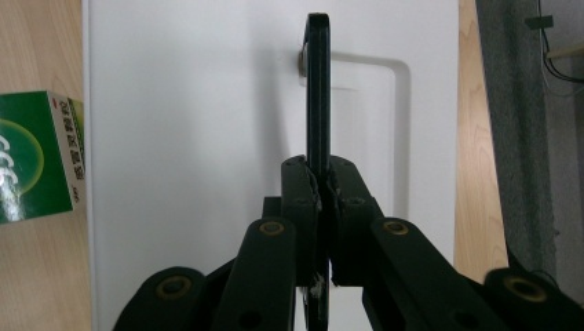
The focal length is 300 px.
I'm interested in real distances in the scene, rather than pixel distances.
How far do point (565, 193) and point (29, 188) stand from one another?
1653mm

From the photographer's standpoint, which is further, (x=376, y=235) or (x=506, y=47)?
(x=506, y=47)

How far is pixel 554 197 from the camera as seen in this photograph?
120.4cm

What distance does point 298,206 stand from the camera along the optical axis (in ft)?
0.257

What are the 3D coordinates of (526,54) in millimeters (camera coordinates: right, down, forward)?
(900, -423, 1136)

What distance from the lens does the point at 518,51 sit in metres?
1.126

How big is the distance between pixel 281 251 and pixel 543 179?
4.943 ft

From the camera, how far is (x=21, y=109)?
19.8 centimetres

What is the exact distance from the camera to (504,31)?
3.630 feet

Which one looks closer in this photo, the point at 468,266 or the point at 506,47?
the point at 468,266

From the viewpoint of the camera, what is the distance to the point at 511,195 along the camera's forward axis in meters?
1.150

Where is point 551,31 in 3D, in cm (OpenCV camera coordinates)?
(101.4, -52.2, 116.1)

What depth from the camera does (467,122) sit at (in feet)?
1.240

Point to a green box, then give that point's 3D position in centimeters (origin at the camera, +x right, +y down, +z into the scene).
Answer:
(39,156), at (-17.1, -0.6, 20.1)

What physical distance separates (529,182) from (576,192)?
0.834 ft

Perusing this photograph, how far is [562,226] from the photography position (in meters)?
1.229

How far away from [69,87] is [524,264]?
60.56 inches

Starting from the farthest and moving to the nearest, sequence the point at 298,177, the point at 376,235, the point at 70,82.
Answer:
the point at 70,82, the point at 298,177, the point at 376,235
